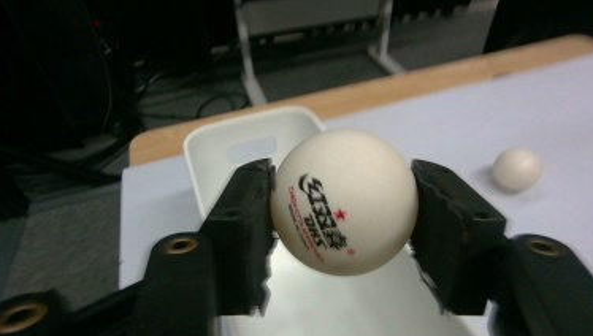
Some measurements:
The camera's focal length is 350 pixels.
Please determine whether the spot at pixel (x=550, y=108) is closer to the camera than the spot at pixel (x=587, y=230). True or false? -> false
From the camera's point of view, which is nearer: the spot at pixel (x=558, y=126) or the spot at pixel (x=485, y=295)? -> the spot at pixel (x=485, y=295)
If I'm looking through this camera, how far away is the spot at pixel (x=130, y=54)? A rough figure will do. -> 186 cm
